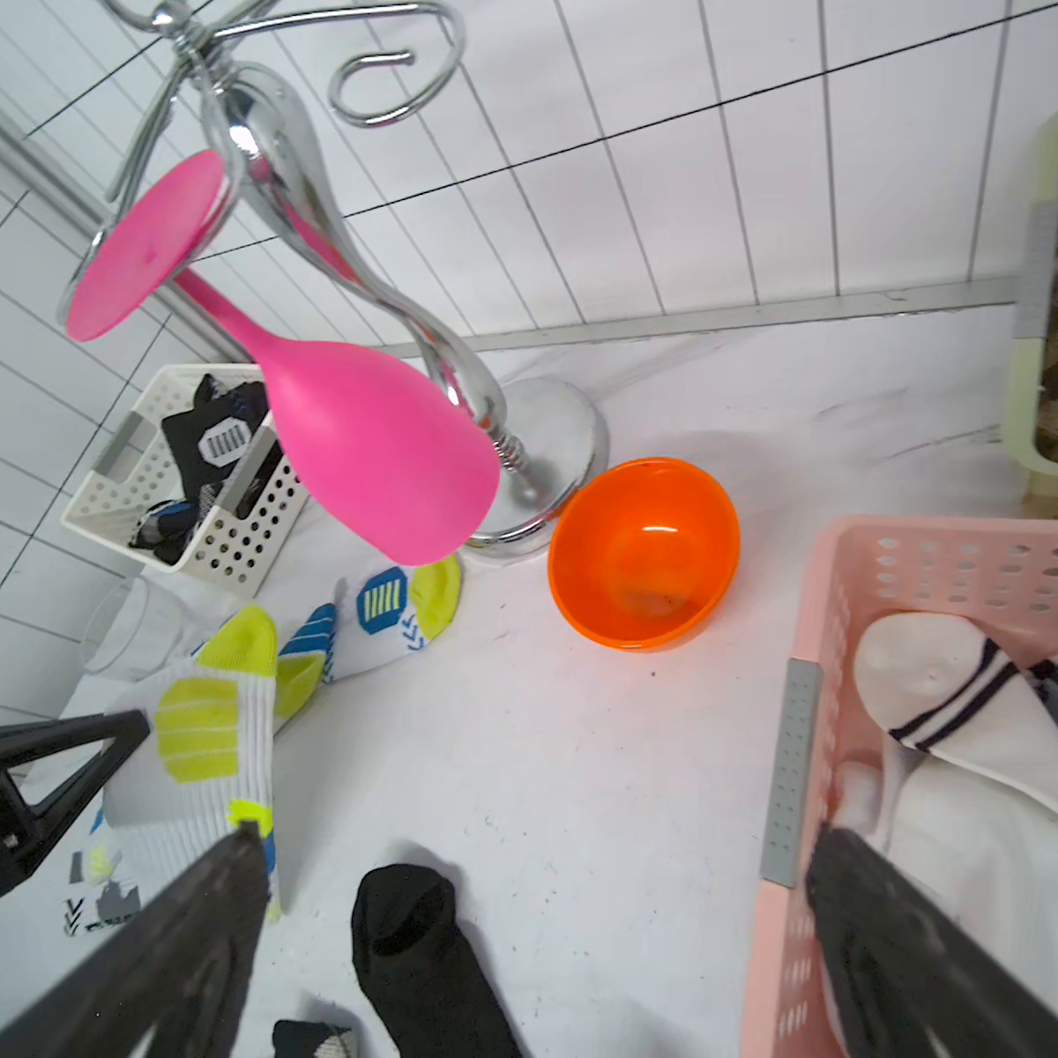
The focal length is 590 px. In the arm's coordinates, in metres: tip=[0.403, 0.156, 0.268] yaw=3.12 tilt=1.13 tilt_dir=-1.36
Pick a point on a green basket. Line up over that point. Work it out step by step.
Green basket: at (1029, 385)
Spot straight below the gripper: (756, 941)
Gap right in the picture ≈ 0.162 m
Gap up in the picture ≈ 0.182 m
Picture right, in the arm's axes = (cos(yaw), sin(yaw)) = (cos(3.12), sin(3.12)) = (-1.000, 0.022)
Picture up, in the arm's axes = (-sin(yaw), cos(yaw)) = (-0.022, -1.000)
Move = gap right · picture right + gap up · picture up = 0.162 · (-1.000, 0.022) + 0.182 · (-0.022, -1.000) = (-0.166, -0.178) m
Target = tip + move = (0.403, 0.156) + (-0.166, -0.178) = (0.237, -0.022) m
Length of the move = √((-0.166)² + (-0.178)²) = 0.243 m
Lined up already (within 0.02 m)? 0.243 ≥ 0.02, so no
